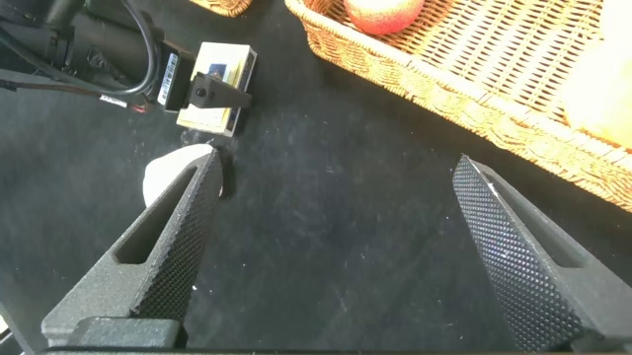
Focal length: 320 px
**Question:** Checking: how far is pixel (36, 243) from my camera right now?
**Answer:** About 0.401 m

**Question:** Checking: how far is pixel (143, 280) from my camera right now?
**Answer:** About 0.073 m

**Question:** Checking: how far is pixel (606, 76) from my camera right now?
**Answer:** About 0.196 m

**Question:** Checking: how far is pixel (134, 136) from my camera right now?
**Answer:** About 0.385 m

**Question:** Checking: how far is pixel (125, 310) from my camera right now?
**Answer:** About 0.067 m

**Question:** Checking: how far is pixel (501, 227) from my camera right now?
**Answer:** About 0.091 m

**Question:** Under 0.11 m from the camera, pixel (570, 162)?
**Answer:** No

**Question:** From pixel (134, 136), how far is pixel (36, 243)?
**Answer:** About 0.190 m

